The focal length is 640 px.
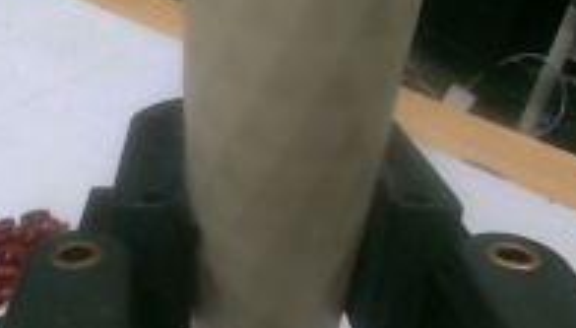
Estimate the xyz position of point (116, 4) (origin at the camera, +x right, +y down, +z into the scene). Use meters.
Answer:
(-0.169, -0.157, 0.611)

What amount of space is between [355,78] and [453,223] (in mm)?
25

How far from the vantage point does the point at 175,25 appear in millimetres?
586

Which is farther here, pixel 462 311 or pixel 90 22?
pixel 90 22

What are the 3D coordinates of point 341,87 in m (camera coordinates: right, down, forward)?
(0.005, -0.008, 0.065)

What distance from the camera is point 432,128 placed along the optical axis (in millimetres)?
504

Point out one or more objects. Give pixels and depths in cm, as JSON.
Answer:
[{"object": "cream handle", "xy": [305, 4], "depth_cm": 5.8}]

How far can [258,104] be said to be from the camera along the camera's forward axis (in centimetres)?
6.5

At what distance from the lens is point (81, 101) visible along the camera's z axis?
0.439 metres

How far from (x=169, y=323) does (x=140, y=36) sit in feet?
1.568

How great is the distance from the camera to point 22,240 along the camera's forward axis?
32.6cm

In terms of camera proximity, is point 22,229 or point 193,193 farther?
point 22,229

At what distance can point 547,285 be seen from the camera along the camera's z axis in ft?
0.232

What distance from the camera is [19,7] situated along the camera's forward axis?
54.1 cm

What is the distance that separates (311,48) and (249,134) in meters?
0.012

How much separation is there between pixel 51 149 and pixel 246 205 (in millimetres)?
352

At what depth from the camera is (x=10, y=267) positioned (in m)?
0.308

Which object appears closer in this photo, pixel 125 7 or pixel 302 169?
pixel 302 169
